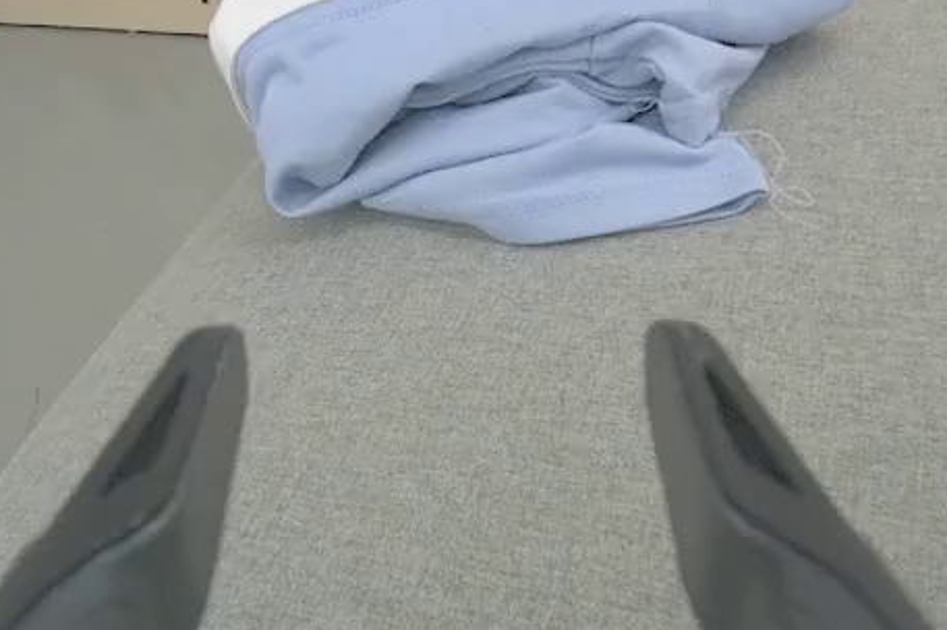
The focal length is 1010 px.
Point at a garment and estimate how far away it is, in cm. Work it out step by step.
Position in the image: (483, 59)
Edges: (216, 18), (742, 82)
Apparent size = √((742 − 216)² + (82 − 18)²) = 530 px
True size ≈ 20.4 cm
Distance = focal length × true size ÷ apparent size = 1010 × 20.4 ÷ 530 = 38.9 cm
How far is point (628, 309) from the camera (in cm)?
32.7
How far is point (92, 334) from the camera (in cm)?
98.2
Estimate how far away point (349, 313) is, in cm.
36.1
